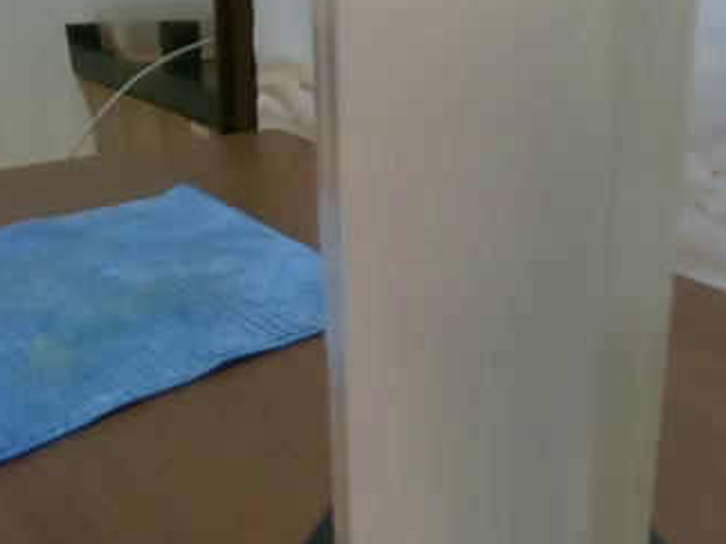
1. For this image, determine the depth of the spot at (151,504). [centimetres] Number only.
32.4
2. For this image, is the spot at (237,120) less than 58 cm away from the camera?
No.
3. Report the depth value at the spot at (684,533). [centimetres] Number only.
28.6
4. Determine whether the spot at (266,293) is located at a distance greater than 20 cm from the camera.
Yes.
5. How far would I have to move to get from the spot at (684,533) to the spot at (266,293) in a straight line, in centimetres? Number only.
30.1
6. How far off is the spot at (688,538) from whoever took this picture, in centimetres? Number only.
28.4
